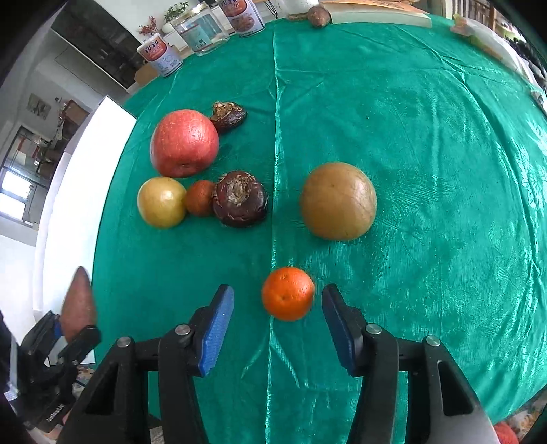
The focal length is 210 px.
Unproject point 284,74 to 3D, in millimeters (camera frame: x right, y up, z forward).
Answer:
(10, 194, 202)

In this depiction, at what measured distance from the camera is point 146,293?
0.187 metres

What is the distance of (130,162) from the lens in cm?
27.2

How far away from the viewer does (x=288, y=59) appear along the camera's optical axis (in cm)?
21.1

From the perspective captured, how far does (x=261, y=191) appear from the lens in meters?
0.151

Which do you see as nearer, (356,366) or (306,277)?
(356,366)

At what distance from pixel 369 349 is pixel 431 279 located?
8.1 cm

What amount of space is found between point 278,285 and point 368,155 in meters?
0.118

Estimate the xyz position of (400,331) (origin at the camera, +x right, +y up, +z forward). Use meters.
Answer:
(0.080, -0.062, 0.108)

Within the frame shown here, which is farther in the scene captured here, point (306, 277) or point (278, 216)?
point (278, 216)

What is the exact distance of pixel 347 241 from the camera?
0.445ft

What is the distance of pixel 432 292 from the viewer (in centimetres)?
10.7

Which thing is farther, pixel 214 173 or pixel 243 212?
pixel 214 173

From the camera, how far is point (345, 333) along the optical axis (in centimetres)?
7.5

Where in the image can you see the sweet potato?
[77, 304]

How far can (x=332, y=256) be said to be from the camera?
0.137 metres

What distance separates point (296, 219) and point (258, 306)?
0.227ft

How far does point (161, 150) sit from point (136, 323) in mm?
186
